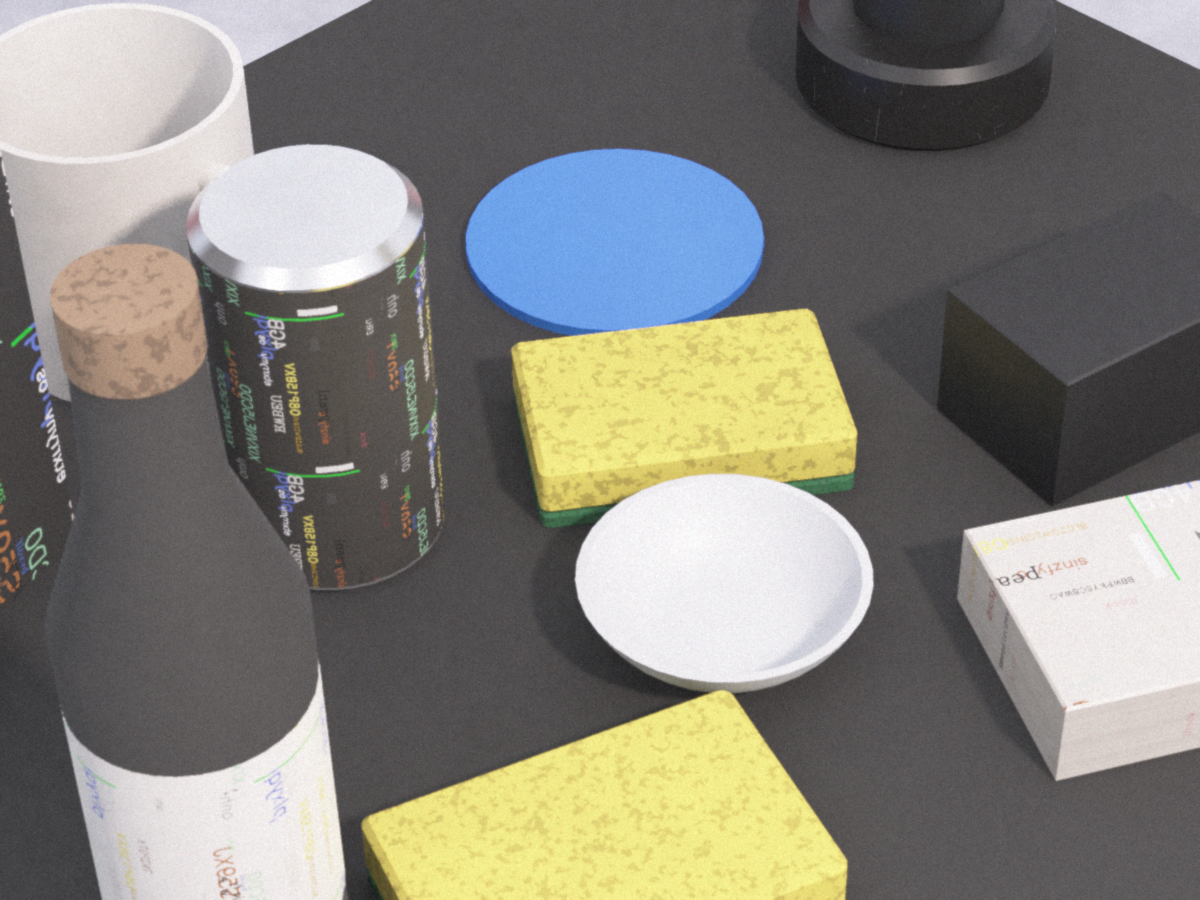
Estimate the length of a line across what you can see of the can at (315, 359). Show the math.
Real size ≈ 13.3 cm
Endpoints: (299, 145), (333, 589)
Size in the image = √((333 - 299)² + (589 - 145)²) = 445 px
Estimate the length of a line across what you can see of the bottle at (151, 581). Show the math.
Real size ≈ 5.5 cm
Endpoints: (51, 595), (297, 563)
Size in the image = √((297 - 51)² + (595 - 563)²) = 248 px
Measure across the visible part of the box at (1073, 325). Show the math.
Real size ≈ 7.3 cm
Endpoints: (1038, 248), (1136, 462)
Size in the image = √((1136 - 1038)² + (462 - 248)²) = 235 px
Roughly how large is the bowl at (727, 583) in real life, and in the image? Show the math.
Real size ≈ 8.5 cm
Endpoints: (576, 583), (872, 583)
Size in the image = 872 - 576 = 296 px
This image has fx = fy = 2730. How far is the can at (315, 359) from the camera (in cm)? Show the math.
Depth = focal length · real size / size in the image = 2730 · 13.3 / 445 = 81.6 cm
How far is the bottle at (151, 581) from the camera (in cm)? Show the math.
Depth = focal length · real size / size in the image = 2730 · 5.5 / 248 = 60.5 cm
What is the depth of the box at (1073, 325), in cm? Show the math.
Depth = focal length · real size / size in the image = 2730 · 7.3 / 235 = 84.8 cm
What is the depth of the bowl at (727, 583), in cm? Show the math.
Depth = focal length · real size / size in the image = 2730 · 8.5 / 296 = 78.4 cm
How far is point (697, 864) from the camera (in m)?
0.71
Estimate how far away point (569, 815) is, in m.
0.72
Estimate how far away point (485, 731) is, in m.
0.78
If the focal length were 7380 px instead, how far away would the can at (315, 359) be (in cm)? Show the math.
Depth = focal length · real size / size in the image = 7380 · 13.3 / 445 = 220.6 cm
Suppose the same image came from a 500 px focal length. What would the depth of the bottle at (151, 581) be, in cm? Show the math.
Depth = focal length · real size / size in the image = 500 · 5.5 / 248 = 11.1 cm
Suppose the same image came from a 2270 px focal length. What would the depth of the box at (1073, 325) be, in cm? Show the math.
Depth = focal length · real size / size in the image = 2270 · 7.3 / 235 = 70.5 cm
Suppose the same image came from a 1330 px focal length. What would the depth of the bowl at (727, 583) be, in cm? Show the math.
Depth = focal length · real size / size in the image = 1330 · 8.5 / 296 = 38.2 cm
